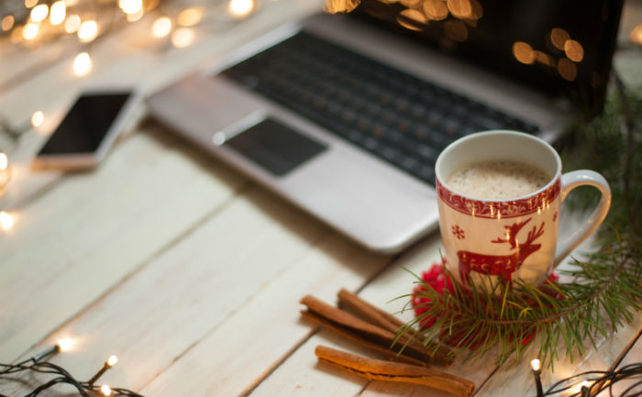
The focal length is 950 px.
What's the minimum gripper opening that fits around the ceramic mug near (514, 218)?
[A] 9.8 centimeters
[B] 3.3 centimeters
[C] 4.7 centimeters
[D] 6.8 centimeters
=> [A]
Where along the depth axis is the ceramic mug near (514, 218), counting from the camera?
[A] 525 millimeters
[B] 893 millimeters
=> [A]
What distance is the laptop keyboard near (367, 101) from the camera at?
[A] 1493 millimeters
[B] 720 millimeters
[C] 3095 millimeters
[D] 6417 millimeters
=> [B]
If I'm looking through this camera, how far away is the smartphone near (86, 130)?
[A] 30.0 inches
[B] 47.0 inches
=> [A]
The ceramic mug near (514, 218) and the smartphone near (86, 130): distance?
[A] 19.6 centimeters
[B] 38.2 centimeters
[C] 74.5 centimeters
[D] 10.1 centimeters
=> [B]
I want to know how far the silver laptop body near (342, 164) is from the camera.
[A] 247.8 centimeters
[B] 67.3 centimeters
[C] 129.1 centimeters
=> [B]
